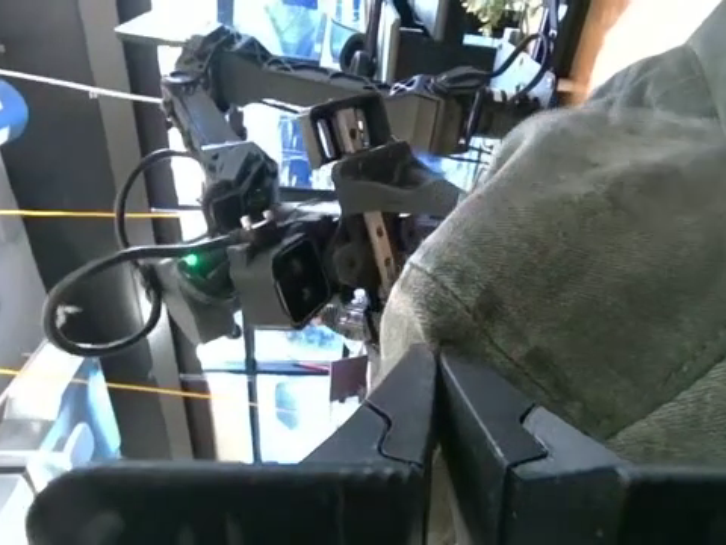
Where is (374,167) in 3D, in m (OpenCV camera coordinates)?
(0.007, -0.059, 0.277)

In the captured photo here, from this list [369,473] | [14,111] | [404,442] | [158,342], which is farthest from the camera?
[158,342]

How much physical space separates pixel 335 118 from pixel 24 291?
3924 mm

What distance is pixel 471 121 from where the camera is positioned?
1.780 feet

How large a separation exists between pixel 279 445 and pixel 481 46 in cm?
416.3

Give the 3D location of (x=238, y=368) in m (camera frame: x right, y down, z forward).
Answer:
(-1.039, 0.806, 4.165)

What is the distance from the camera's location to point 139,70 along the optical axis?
2.885 m

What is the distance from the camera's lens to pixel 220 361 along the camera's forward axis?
412.9cm

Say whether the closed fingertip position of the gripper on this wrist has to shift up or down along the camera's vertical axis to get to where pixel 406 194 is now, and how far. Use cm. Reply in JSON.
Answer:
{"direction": "up", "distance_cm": 6.2}

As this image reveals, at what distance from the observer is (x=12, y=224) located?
129.81 inches

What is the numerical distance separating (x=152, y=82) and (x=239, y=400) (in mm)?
2599

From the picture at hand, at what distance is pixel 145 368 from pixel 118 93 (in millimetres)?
2214

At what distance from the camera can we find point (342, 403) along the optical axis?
2.732 meters

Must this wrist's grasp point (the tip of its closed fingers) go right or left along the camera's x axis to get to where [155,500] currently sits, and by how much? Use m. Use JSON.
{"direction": "left", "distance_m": 0.031}

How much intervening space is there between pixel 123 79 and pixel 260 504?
3.368 metres

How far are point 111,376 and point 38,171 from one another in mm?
1749

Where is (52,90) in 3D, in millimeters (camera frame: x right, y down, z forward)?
(-1816, -1068, 2965)

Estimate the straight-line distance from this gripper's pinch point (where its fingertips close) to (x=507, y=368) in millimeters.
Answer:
20

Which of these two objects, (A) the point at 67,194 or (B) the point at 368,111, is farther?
(A) the point at 67,194

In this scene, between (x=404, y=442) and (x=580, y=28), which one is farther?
(x=580, y=28)

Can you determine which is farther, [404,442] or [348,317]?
[348,317]

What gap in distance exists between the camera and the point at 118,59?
284.2 centimetres

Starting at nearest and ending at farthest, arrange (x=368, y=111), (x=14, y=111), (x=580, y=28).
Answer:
(x=368, y=111) < (x=580, y=28) < (x=14, y=111)

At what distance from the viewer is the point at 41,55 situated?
9.232 feet

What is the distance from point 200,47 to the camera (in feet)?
1.756

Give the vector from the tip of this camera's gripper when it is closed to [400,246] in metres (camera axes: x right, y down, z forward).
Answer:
(0.007, -0.037, 0.197)

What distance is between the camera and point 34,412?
3252 mm
